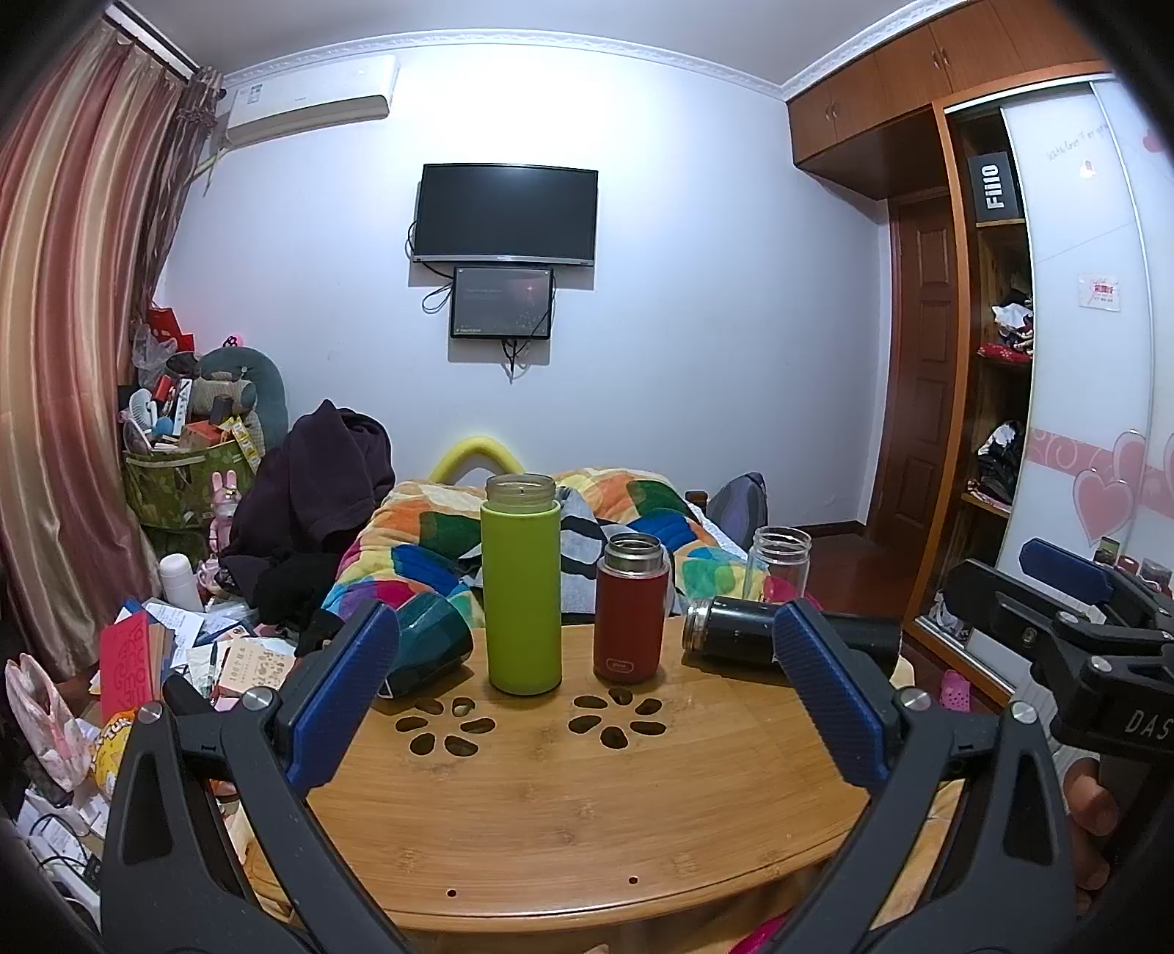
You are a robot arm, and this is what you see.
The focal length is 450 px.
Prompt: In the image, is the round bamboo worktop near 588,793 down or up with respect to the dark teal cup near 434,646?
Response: down

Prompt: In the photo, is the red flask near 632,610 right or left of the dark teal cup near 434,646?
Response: right

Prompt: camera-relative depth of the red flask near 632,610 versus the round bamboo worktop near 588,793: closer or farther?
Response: farther

